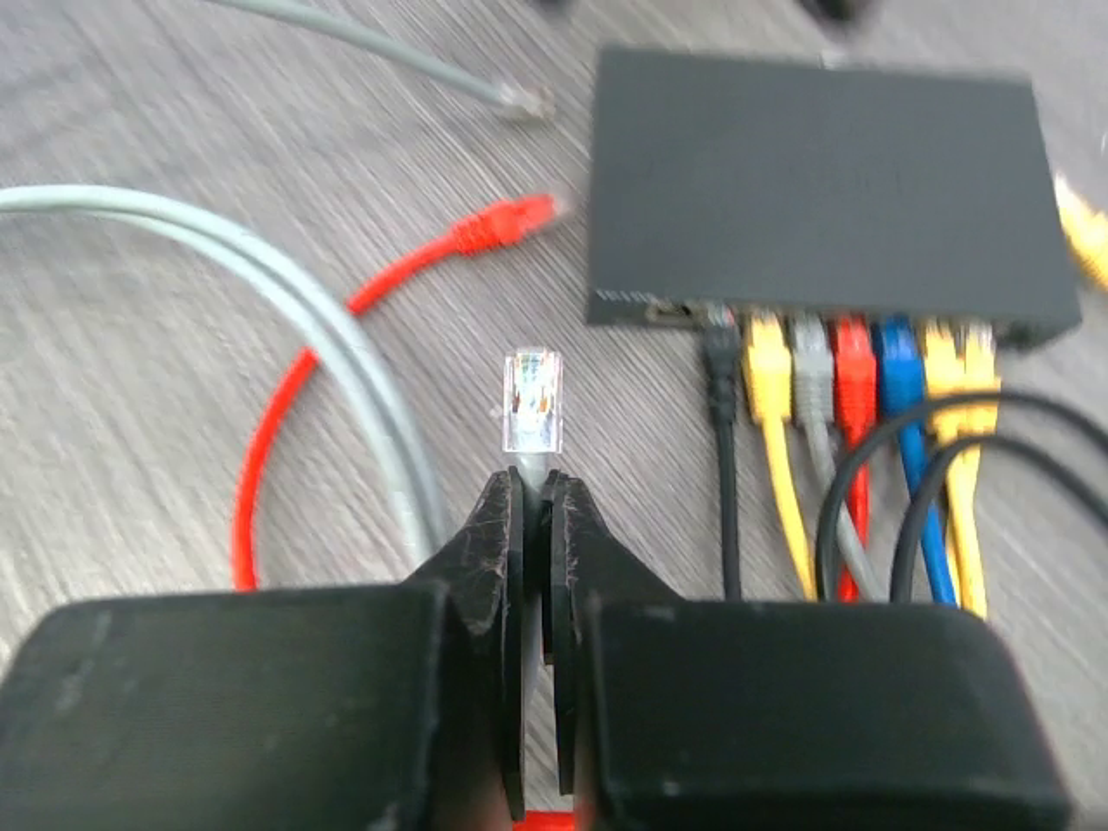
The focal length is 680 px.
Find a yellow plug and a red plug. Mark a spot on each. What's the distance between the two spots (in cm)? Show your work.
Yellow plug: pixel (1075, 208), depth ≈ 23.8 cm
Red plug: pixel (502, 225), depth ≈ 23.1 cm
Gap in the image plane ≈ 20.3 cm
Depth gap = 23.8 − 23.1 = 0.7 cm
Straight-line distance = √(gap in the image plane² + depth gap²) = √(20.3² + 0.7²) = 20.3 cm
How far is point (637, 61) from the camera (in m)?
0.24
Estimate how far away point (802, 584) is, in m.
0.19
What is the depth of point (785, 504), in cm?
19.6
